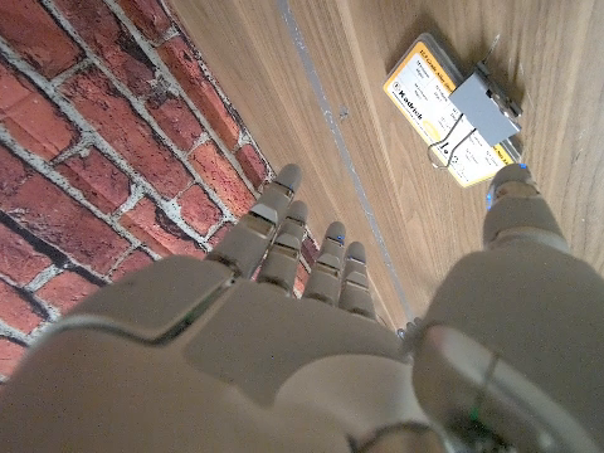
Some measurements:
Question: Say whether the clamp located at (485,103) sits closer to the lens than the package located at (437,107) does.
Answer: Yes.

Question: I'm trying to tell which is farther from the camera, point (315,130) or point (519,61).
Answer: Point (315,130).

Question: Estimate how far from the lens point (570,242) is. (in inches)
Answer: 9.3 inches.

Question: Camera-wise, point (214,157) or point (397,227), which is closer?
Answer: Point (397,227).

Question: Point (400,199) or point (417,302): which one is nearer the camera?
Answer: Point (400,199).

